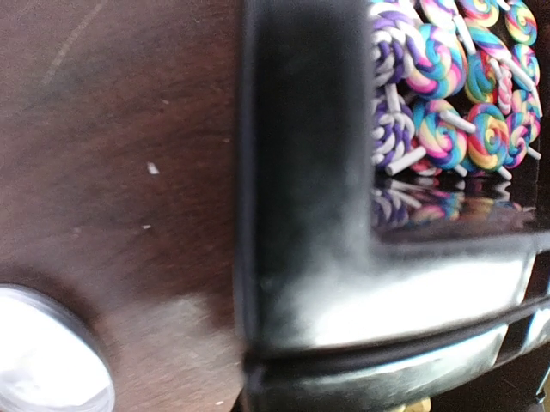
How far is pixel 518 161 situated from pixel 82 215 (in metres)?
0.185

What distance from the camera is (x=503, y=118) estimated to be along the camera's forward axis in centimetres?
9.2

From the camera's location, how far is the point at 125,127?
0.088 m

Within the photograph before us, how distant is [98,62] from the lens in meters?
0.078

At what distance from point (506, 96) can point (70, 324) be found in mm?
204

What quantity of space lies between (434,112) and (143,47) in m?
0.105

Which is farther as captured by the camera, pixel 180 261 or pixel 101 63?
pixel 180 261

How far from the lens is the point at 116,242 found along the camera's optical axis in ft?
0.318

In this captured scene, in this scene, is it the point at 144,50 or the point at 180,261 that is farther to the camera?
the point at 180,261

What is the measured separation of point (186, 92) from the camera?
92 mm

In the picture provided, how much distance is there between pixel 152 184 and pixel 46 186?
43 mm

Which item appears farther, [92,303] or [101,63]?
[92,303]

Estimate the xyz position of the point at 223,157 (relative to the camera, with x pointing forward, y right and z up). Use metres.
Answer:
(0.103, -0.022, 0.021)

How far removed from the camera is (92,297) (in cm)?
9.8

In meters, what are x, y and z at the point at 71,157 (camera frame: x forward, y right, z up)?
(0.083, -0.075, 0.020)

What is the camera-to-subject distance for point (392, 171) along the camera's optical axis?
9.4cm

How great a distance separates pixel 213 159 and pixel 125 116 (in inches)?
1.43

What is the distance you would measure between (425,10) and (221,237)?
0.387 feet

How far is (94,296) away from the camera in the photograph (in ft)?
0.322

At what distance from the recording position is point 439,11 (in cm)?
8.0

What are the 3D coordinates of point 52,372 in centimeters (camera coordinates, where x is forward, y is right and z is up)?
(9.7, -11.4, -7.8)
